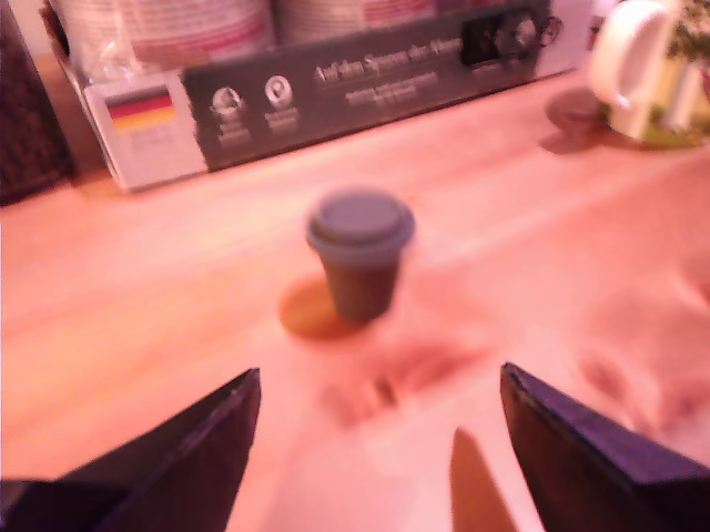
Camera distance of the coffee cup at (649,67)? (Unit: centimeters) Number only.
24.0
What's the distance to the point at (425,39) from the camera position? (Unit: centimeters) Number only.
26.4
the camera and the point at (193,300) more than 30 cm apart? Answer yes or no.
no
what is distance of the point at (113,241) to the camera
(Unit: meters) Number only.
0.214
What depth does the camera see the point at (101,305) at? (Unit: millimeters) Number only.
186
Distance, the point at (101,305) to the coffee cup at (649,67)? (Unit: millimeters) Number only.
263
